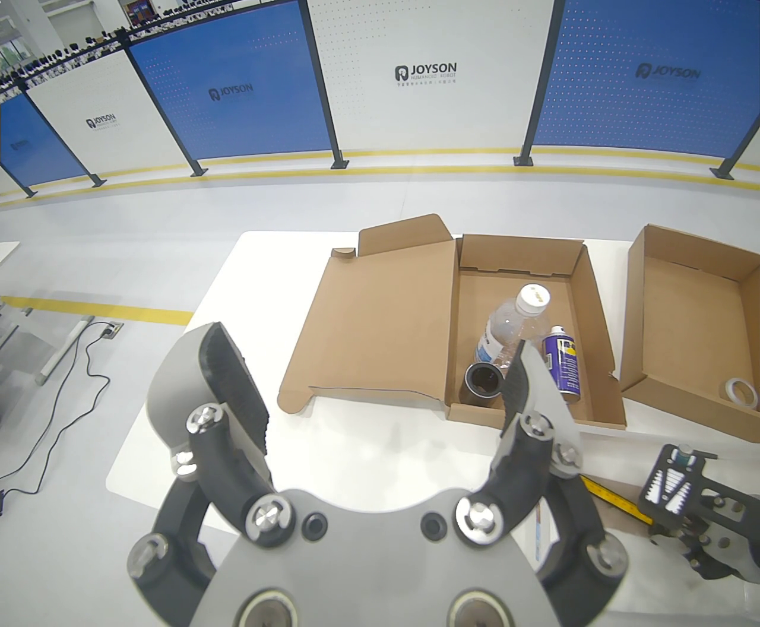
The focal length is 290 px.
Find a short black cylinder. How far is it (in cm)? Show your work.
Position in the image: (481, 386)
Opposite edges: (476, 405), (486, 362)
Span in pixels = √((486 − 476)² + (405 − 362)²) = 44 px
Real span ≈ 5.6 cm
Distance = focal length × real span ÷ span in pixels = 290 × 5.6 ÷ 44 = 36.9 cm
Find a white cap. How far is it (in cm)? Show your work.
Position in the image: (534, 297)
Opposite edges: (525, 315), (540, 285)
Span in pixels = √((540 − 525)² + (315 − 285)²) = 34 px
Real span ≈ 3.6 cm
Distance = focal length × real span ÷ span in pixels = 290 × 3.6 ÷ 34 = 30.7 cm
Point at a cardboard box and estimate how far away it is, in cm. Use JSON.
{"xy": [399, 312], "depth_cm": 47.2}
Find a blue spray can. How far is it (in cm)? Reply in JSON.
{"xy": [560, 353], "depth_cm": 39.9}
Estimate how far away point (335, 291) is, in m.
0.561
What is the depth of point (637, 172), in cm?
187.4
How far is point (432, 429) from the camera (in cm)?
41.1
